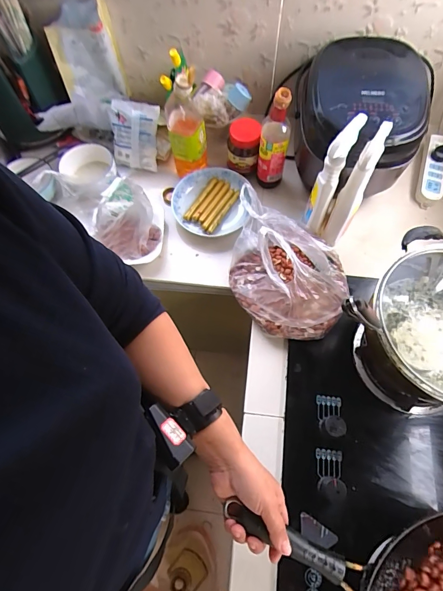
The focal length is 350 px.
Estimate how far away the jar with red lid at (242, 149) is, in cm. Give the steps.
Opposite edges: (249, 116), (241, 174)
Actual span ≈ 13.6 cm
Span in the image = √((249 − 241)² + (174 − 116)²) = 59 px
Depth = focal length × actual span ÷ span in the image = 350 × 13.6 ÷ 59 = 80.7 cm
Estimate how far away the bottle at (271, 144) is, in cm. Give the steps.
Opposite edges: (281, 87), (268, 188)
Actual span ≈ 22.2 cm
Span in the image = √((281 − 268)² + (188 − 87)²) = 102 px
Depth = focal length × actual span ÷ span in the image = 350 × 22.2 ÷ 102 = 76.2 cm
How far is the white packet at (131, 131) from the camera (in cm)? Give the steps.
Opposite edges: (133, 101), (133, 169)
Actual span ≈ 16.1 cm
Span in the image = 169 − 101 = 68 px
Depth = focal length × actual span ÷ span in the image = 350 × 16.1 ÷ 68 = 82.9 cm
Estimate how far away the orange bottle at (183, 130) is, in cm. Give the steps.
Opposite edges: (176, 75), (194, 170)
Actual span ≈ 21.3 cm
Span in the image = √((194 − 176)² + (170 − 75)²) = 97 px
Depth = focal length × actual span ÷ span in the image = 350 × 21.3 ÷ 97 = 76.9 cm
